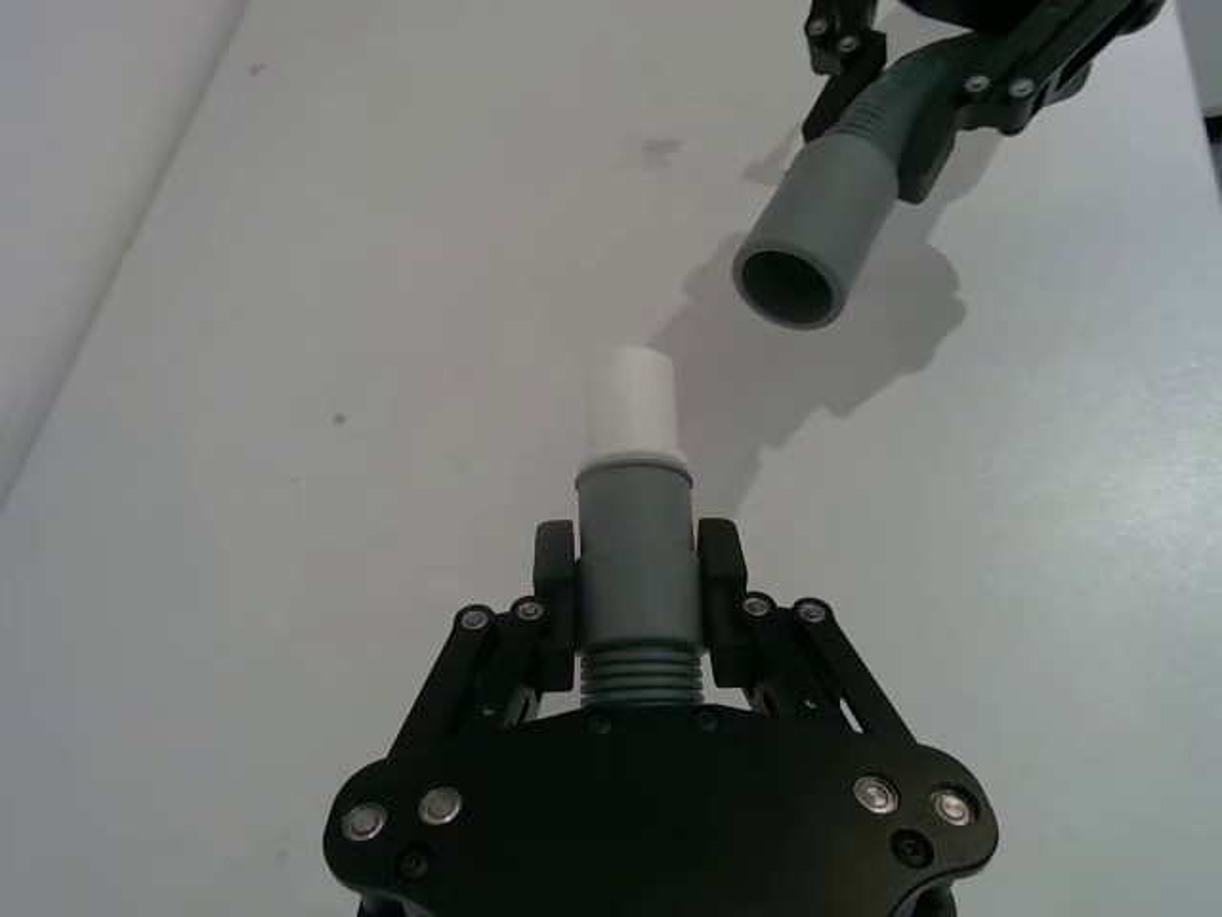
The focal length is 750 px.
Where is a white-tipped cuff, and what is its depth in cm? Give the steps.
Location: (631, 480)
Opposite edges: (578, 528), (693, 524)
Span in the image = √((693 − 578)² + (528 − 524)²) = 115 px
Real span ≈ 2.2 cm
Distance from the camera = focal length × real span ÷ span in the image = 750 × 2.2 ÷ 115 = 14.3 cm
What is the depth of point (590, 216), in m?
0.323
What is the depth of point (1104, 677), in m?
0.202
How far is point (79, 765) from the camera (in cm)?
21.9
